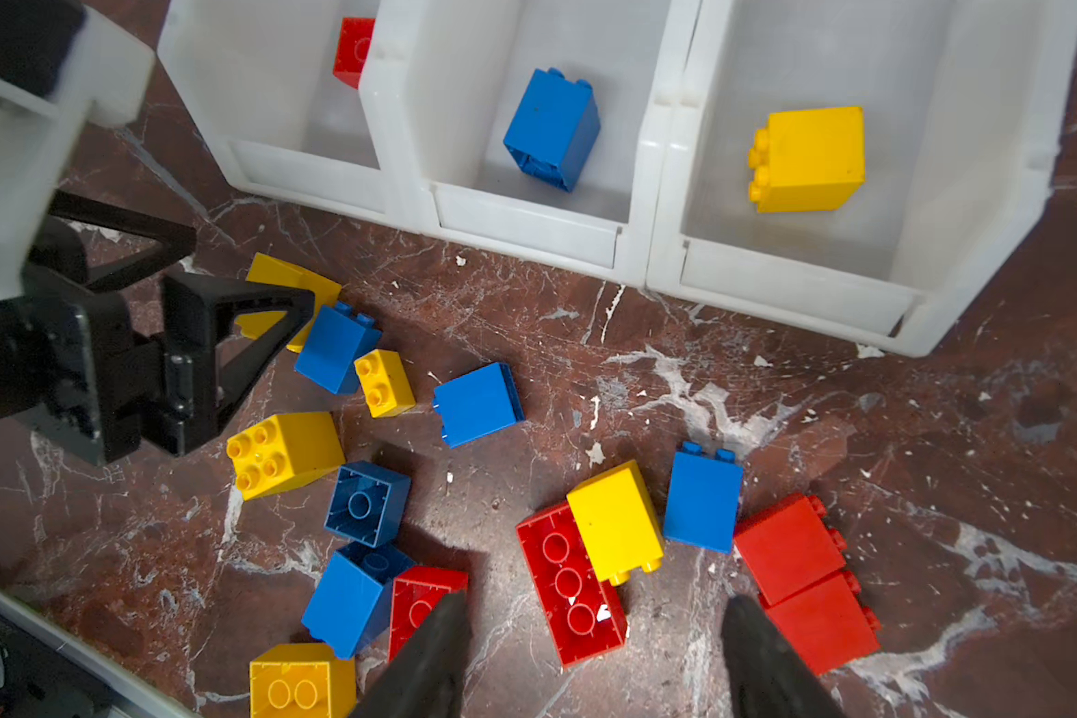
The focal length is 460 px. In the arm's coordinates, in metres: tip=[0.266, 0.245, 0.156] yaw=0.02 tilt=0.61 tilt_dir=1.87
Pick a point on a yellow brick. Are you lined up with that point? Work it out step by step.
Yellow brick: at (302, 682)
Spot straight below the gripper: (644, 504)
Offset right in the picture: about -0.179 m
Offset up in the picture: about -0.093 m
Picture right, in the arm's axes = (cos(yaw), sin(yaw)) = (cos(0.02), sin(0.02)) = (1.000, 0.020)
Picture up, in the arm's axes = (-sin(yaw), cos(yaw)) = (-0.020, 1.000)
Move = offset right * picture right + offset up * picture up = -0.179 * (1.000, 0.020) + (-0.093) * (-0.020, 1.000) = (-0.177, -0.097) m
Target = tip + move = (0.266, 0.245) + (-0.177, -0.097) = (0.089, 0.148) m
Distance to move = sqrt((-0.177)^2 + (-0.097)^2) = 0.202 m
Lined up (within 0.02 m)? 0.202 >= 0.02, so no
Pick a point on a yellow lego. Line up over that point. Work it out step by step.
Yellow lego: at (809, 149)
Spot straight below the gripper: (644, 504)
Offset right in the picture: about 0.073 m
Offset up in the picture: about 0.145 m
Picture right, in the arm's axes = (cos(yaw), sin(yaw)) = (cos(0.02), sin(0.02)) = (1.000, 0.020)
Picture up, in the arm's axes = (-sin(yaw), cos(yaw)) = (-0.020, 1.000)
Move = offset right * picture right + offset up * picture up = 0.073 * (1.000, 0.020) + 0.145 * (-0.020, 1.000) = (0.070, 0.146) m
Target = tip + move = (0.266, 0.245) + (0.070, 0.146) = (0.336, 0.391) m
Distance to move = sqrt(0.070^2 + 0.146^2) = 0.162 m
Lined up before the move (within 0.02 m)? 0.162 >= 0.02, so no
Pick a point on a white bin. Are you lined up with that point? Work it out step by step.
White bin: at (923, 29)
Spot straight below the gripper: (644, 504)
Offset right in the picture: about 0.135 m
Offset up in the picture: about 0.212 m
Picture right, in the arm's axes = (cos(yaw), sin(yaw)) = (cos(0.02), sin(0.02)) = (1.000, 0.020)
Picture up, in the arm's axes = (-sin(yaw), cos(yaw)) = (-0.020, 1.000)
Move = offset right * picture right + offset up * picture up = 0.135 * (1.000, 0.020) + 0.212 * (-0.020, 1.000) = (0.131, 0.215) m
Target = tip + move = (0.266, 0.245) + (0.131, 0.215) = (0.397, 0.460) m
Distance to move = sqrt(0.131^2 + 0.215^2) = 0.252 m
Lined up (within 0.02 m)? 0.252 >= 0.02, so no
